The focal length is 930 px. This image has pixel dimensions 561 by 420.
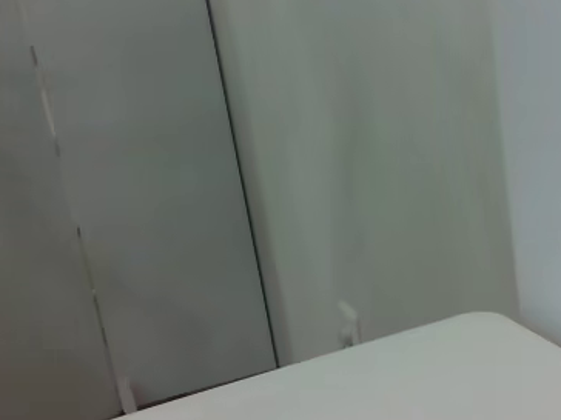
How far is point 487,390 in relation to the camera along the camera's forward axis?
684 mm

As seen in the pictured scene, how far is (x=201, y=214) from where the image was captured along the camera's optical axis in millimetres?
1887

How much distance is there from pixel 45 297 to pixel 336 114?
0.914 meters

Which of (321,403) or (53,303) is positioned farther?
(53,303)

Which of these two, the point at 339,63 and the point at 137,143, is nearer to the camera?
the point at 339,63

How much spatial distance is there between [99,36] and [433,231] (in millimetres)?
959

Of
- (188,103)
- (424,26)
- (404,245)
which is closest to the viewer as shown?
(424,26)

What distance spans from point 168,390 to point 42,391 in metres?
0.253

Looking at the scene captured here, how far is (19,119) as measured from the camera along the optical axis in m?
1.782

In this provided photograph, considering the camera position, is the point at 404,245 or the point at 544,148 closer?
the point at 544,148

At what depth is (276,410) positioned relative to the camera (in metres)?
0.704

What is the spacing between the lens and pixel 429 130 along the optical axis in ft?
3.170

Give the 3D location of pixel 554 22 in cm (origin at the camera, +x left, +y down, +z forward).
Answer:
(-19.6, -13.5, 65.8)

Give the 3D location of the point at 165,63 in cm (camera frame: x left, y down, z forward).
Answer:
(21.8, -27.9, 178.6)

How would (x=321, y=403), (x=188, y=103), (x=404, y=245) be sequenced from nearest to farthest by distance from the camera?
1. (x=321, y=403)
2. (x=404, y=245)
3. (x=188, y=103)

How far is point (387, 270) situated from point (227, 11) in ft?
2.138

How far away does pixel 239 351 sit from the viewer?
6.513 ft

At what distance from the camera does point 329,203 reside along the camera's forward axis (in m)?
1.346

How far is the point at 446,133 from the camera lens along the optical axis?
92.9 cm

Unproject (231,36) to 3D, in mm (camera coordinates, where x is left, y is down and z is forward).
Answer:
(85, -306, 1640)

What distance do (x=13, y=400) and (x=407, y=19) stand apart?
4.392 ft

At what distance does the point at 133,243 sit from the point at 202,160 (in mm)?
221

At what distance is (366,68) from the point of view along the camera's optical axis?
3.579 feet
